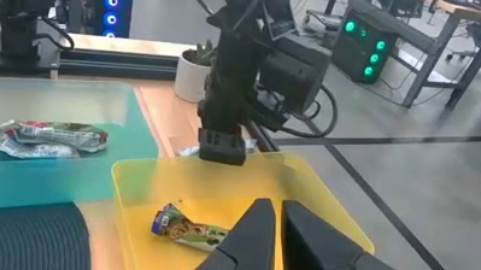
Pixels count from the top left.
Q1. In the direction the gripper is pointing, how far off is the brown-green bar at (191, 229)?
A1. Roughly 286mm.

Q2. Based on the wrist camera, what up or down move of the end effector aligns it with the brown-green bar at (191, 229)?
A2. Down by 174mm.

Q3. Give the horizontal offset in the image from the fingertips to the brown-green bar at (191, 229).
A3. Left by 62mm.

